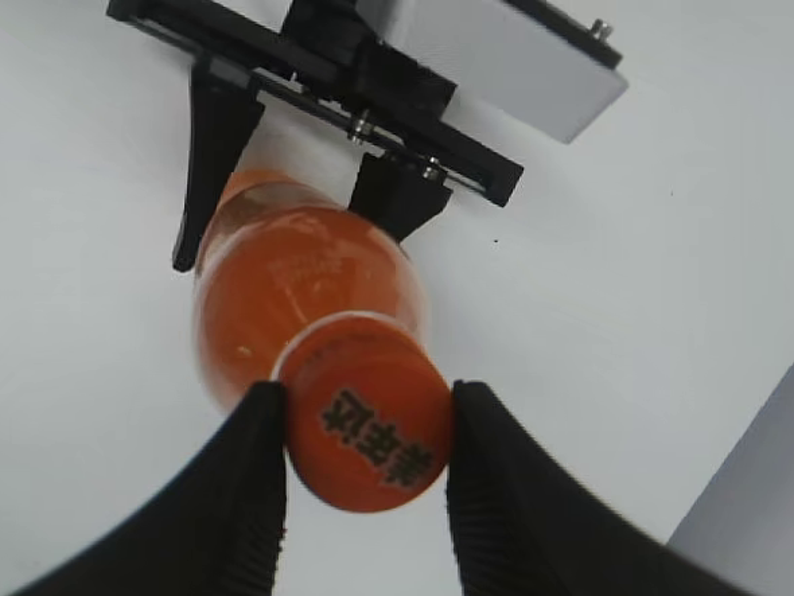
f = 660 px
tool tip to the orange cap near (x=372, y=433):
0.5 inches
